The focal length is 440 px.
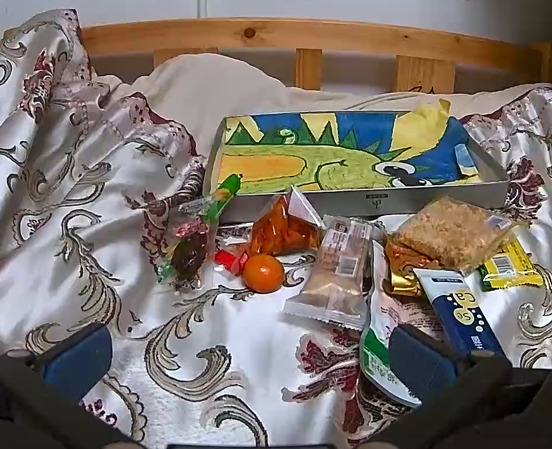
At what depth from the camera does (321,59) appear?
0.754 m

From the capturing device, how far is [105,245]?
1.132 feet

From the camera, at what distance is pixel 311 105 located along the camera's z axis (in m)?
0.702

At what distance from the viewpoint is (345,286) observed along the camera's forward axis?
11.60 inches

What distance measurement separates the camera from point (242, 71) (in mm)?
698

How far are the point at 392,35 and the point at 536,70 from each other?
33.0 centimetres

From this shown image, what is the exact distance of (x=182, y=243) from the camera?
372 mm

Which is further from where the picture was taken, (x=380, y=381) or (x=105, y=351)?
(x=380, y=381)

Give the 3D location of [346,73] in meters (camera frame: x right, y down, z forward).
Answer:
(0.135, -0.282, 0.775)

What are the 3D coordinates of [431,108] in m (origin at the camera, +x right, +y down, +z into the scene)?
(0.251, -0.185, 0.648)

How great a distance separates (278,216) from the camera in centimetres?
39.9

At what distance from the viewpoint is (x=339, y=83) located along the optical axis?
782 mm

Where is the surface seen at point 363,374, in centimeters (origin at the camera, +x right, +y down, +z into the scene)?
(5.5, 9.3, 25.6)

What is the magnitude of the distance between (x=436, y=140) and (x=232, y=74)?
13.63 inches

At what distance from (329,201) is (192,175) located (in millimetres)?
167

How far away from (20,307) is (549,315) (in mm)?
420

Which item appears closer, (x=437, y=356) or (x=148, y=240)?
(x=437, y=356)

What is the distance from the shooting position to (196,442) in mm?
210

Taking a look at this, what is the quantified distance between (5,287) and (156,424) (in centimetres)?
16.2

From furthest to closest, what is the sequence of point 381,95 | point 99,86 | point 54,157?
point 381,95, point 99,86, point 54,157

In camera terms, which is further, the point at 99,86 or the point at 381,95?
the point at 381,95

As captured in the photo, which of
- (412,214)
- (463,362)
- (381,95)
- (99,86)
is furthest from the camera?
(381,95)

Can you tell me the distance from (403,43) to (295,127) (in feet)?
0.929
